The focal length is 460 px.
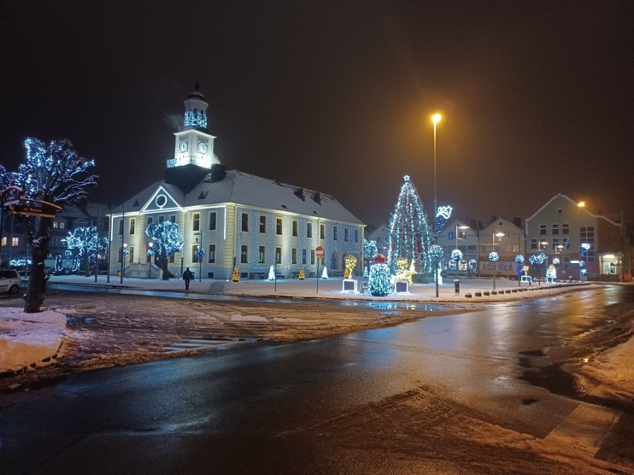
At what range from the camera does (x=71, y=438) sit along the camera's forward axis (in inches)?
208

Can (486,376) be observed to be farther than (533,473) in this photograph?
Yes

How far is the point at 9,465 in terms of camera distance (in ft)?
14.9

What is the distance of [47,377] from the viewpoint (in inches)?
328

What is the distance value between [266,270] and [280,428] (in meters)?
46.5

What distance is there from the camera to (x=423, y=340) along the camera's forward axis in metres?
12.4

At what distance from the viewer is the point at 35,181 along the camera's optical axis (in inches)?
706

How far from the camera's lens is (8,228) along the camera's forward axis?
62844 mm

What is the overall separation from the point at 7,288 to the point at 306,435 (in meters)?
29.7

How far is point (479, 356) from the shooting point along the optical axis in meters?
10.4

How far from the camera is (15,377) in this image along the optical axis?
832 centimetres

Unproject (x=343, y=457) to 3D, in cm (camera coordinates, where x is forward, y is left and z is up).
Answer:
(480, -27, -229)

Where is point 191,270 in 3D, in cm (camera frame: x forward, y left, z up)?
(5069, 1374, -359)

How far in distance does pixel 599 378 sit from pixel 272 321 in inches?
404

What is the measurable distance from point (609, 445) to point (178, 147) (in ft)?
185

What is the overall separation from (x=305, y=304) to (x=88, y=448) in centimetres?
1890

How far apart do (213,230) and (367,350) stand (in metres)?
40.2

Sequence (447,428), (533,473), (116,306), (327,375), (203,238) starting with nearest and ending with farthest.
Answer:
(533,473), (447,428), (327,375), (116,306), (203,238)

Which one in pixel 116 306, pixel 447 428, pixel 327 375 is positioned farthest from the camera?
pixel 116 306

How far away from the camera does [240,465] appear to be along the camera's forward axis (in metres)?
4.57

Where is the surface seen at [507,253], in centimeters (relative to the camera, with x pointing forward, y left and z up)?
(7994, -3286, -270)

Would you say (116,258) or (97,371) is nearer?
(97,371)

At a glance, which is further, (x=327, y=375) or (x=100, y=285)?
(x=100, y=285)
